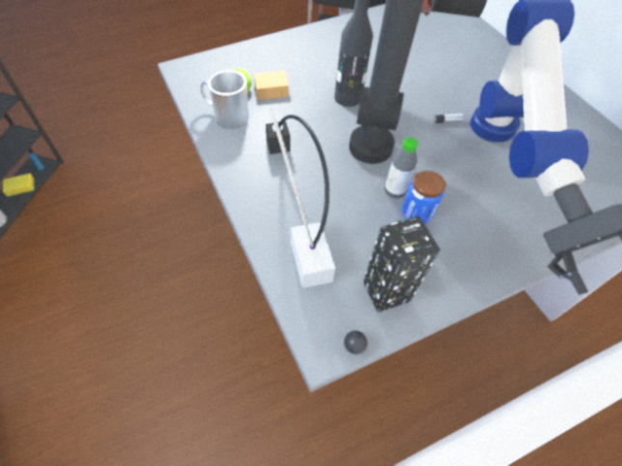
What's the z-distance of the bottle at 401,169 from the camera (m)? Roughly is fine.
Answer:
0.93 m
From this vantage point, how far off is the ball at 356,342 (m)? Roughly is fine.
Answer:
0.77 m
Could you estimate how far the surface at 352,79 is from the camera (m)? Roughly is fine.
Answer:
1.10 m
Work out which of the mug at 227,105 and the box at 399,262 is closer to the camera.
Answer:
the box
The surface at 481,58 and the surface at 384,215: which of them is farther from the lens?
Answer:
the surface at 481,58
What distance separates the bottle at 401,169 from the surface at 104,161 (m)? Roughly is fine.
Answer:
1.56 m
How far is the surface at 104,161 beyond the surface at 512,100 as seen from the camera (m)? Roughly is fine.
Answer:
0.93 m
